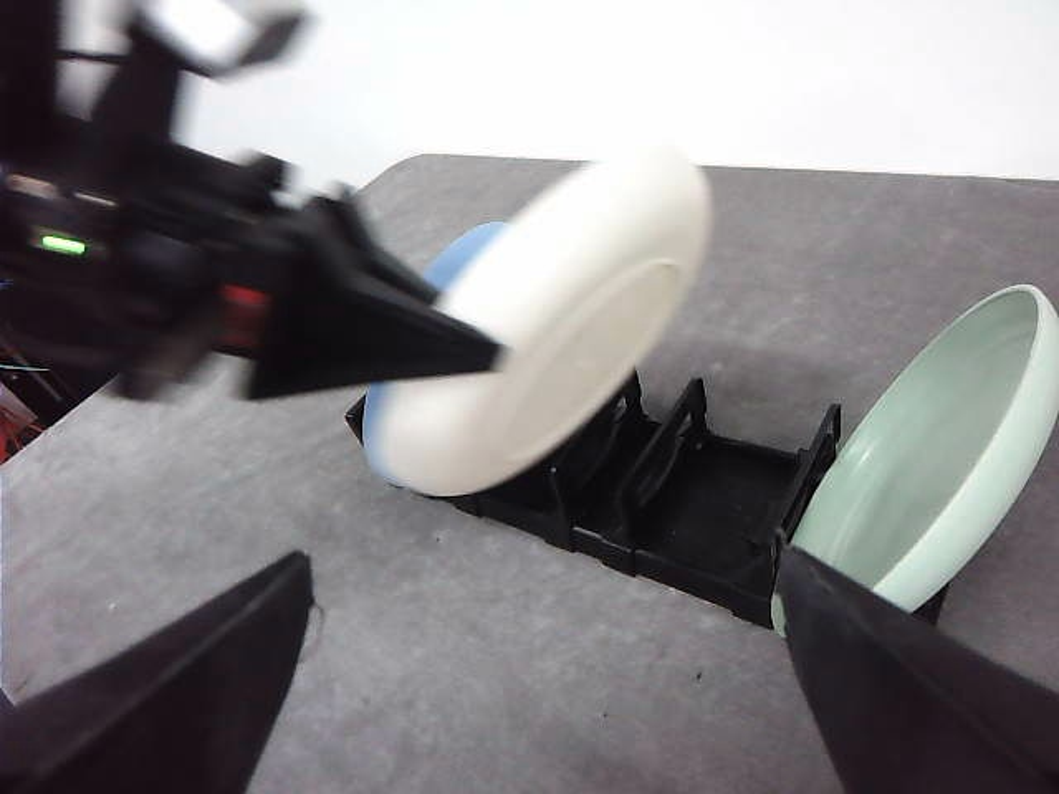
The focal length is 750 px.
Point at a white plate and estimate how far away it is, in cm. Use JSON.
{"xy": [579, 288], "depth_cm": 28.1}
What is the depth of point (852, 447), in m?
0.451
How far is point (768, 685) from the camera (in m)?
0.402
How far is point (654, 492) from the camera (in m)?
0.482
